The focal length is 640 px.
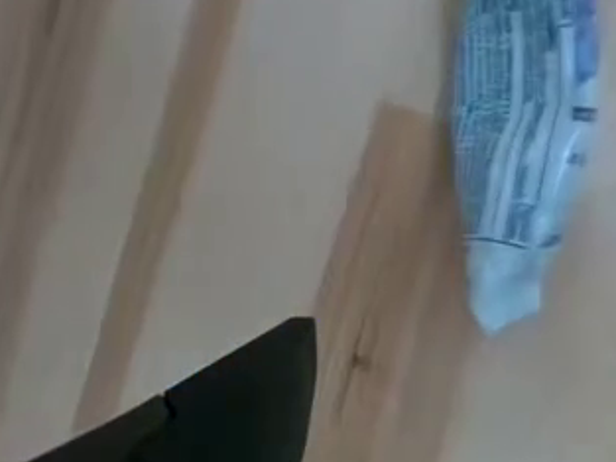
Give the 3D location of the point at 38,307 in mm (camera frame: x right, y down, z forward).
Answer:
(-58, 17, 150)

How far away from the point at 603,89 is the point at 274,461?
0.350 ft

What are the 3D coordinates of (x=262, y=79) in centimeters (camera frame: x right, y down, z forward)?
(-0.9, -3.2, 14.0)

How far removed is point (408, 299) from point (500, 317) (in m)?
0.03

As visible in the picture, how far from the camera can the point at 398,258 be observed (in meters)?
0.14

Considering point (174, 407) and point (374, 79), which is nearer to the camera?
point (174, 407)

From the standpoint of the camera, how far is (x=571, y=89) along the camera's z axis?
0.378 ft

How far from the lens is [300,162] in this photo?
0.467ft

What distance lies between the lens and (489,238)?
12.0cm

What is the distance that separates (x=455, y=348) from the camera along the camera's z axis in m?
0.15

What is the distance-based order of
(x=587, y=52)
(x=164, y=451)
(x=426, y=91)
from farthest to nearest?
(x=426, y=91) > (x=587, y=52) > (x=164, y=451)

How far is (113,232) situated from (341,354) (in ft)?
0.19

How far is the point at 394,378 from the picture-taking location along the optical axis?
0.15m

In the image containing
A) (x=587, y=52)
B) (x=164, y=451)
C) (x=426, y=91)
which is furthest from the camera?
(x=426, y=91)

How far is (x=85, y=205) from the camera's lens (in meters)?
0.15

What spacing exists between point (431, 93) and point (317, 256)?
0.04 metres

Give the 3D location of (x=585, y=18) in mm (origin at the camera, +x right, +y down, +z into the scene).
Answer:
(52, -40, 113)

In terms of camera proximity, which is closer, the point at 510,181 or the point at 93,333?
the point at 510,181

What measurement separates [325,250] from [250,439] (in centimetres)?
7.0

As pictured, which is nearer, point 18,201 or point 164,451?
point 164,451

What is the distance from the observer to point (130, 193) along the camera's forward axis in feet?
0.48

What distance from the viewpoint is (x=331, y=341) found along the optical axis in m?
0.15

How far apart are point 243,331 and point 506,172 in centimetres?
6.9
